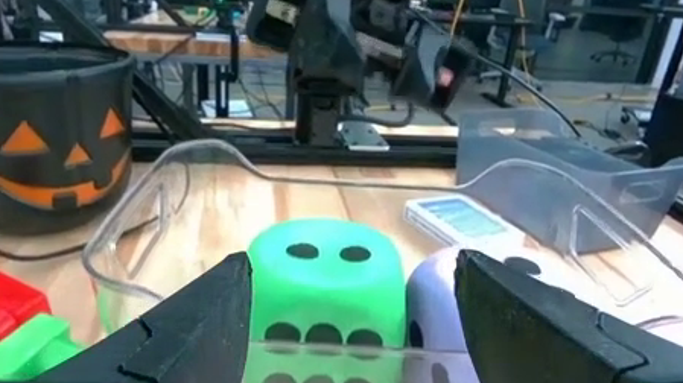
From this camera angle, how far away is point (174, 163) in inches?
21.42

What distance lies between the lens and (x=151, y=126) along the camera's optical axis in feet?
1.865

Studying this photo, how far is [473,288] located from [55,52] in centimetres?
49.6

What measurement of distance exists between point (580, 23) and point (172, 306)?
5538 mm

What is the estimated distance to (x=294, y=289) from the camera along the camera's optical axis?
229mm

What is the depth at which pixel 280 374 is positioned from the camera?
9.36 inches

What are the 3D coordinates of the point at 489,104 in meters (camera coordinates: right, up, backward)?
(1.243, 0.740, -4.239)

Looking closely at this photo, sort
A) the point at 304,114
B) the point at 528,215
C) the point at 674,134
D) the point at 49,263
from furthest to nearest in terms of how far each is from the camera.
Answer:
the point at 674,134 > the point at 304,114 > the point at 528,215 > the point at 49,263

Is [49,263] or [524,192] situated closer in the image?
[49,263]

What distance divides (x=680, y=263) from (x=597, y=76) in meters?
5.268

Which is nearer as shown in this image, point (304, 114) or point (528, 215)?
point (528, 215)

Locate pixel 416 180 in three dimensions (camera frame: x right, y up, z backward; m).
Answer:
(0.085, 0.013, -0.571)

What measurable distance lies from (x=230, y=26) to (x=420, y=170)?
1.152 m

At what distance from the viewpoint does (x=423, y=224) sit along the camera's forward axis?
1.506 feet

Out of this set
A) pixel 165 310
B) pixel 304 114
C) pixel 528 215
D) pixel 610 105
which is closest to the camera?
pixel 165 310

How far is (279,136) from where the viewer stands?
0.615 meters

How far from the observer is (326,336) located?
23.3cm

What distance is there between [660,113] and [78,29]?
11.448 feet

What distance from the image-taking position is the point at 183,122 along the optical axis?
0.549 meters

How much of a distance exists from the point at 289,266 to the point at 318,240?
0.029 meters

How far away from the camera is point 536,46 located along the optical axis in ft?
16.004

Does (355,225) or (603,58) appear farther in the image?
(603,58)

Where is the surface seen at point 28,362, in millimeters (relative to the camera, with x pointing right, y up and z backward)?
(-155, -85, -234)
